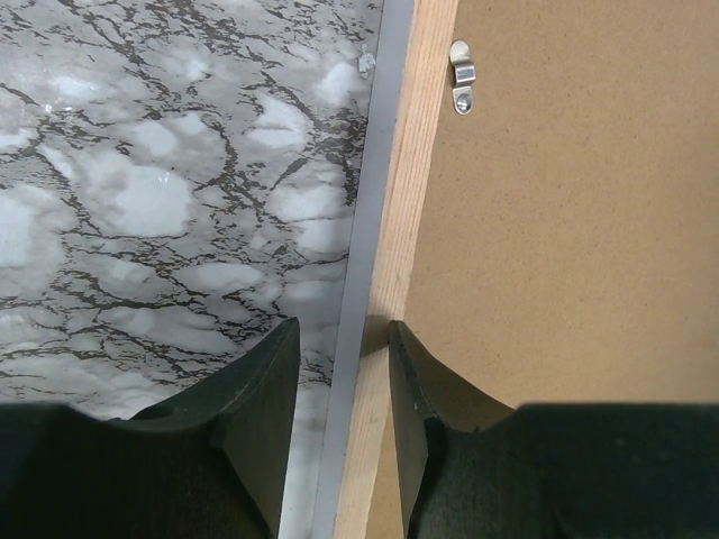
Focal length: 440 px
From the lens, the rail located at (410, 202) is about 0.143 meters away.
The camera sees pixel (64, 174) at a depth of 0.118 meters.
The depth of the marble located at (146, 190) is 0.127 meters.
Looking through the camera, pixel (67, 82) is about 0.112 meters away.
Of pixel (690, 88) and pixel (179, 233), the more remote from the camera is pixel (690, 88).
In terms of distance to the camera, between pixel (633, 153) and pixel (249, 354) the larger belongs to pixel (633, 153).
